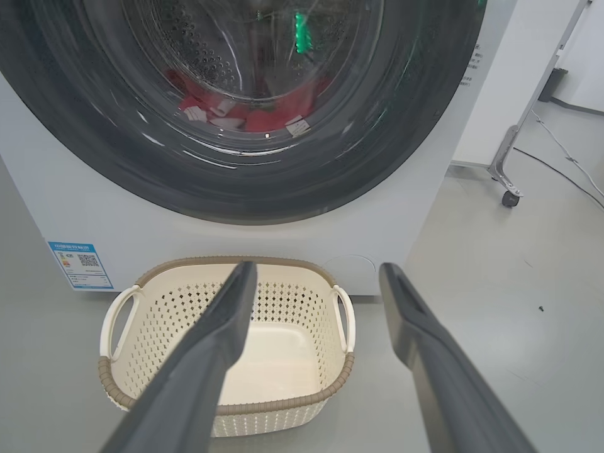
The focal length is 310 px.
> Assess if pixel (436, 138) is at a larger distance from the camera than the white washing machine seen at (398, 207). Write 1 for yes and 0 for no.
0
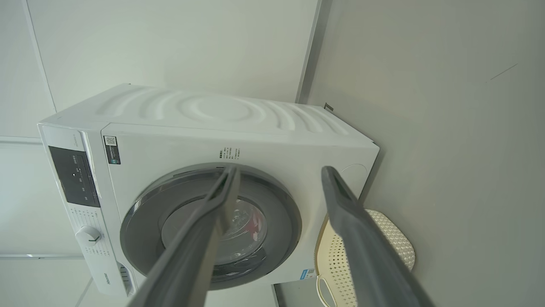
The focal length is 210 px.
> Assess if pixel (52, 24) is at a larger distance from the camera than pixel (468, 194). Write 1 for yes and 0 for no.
1
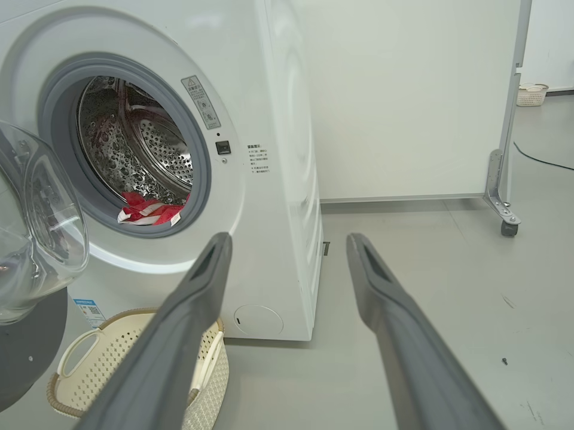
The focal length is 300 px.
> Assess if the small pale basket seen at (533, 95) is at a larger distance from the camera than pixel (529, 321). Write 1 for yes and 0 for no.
1
